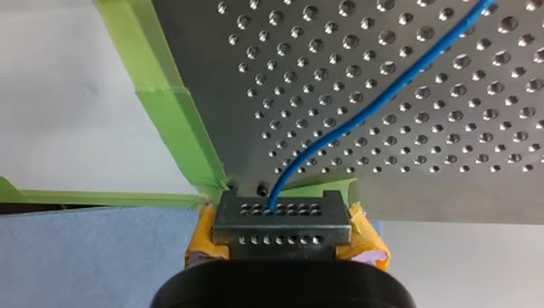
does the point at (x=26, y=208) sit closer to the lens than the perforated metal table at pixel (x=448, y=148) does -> no
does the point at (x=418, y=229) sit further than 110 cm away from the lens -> no
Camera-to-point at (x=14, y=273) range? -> around 51.3 cm
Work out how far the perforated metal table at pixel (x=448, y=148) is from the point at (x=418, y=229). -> around 23.7 cm
